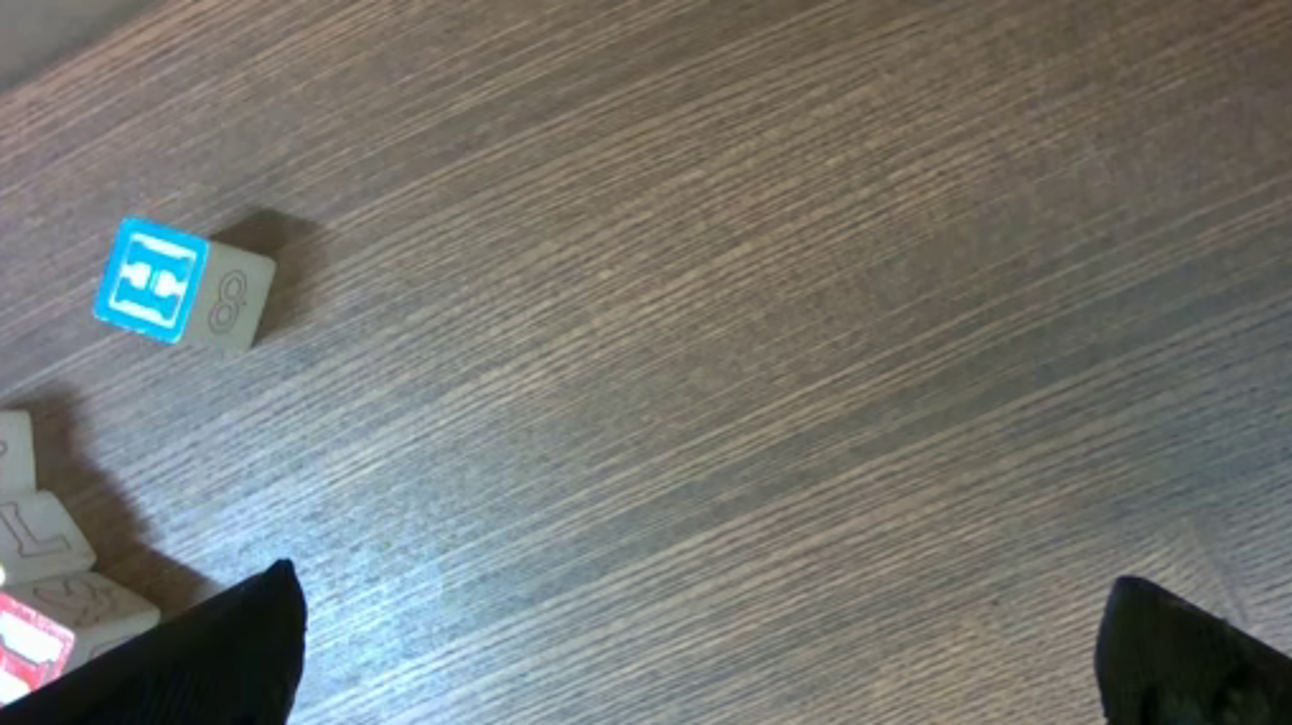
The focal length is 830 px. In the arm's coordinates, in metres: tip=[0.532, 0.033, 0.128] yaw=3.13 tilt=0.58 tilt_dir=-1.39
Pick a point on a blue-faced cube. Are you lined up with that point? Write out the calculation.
Blue-faced cube: at (186, 286)
Spot straight below the gripper: (764, 510)
Offset right in the picture: about -0.159 m
Offset up in the picture: about 0.059 m
Picture right, in the arm's axes = (cos(yaw), sin(yaw)) = (cos(3.13), sin(3.13)) = (-1.000, 0.012)
Picture up, in the arm's axes = (-sin(yaw), cos(yaw)) = (-0.012, -1.000)
Move = offset right * picture right + offset up * picture up = -0.159 * (-1.000, 0.012) + 0.059 * (-0.012, -1.000) = (0.158, -0.061) m
Target = tip + move = (0.532, 0.033) + (0.158, -0.061) = (0.690, -0.028) m
Length of the move = sqrt(0.158^2 + (-0.061)^2) = 0.169 m
Lined up (within 0.02 m)? 0.169 >= 0.02, so no
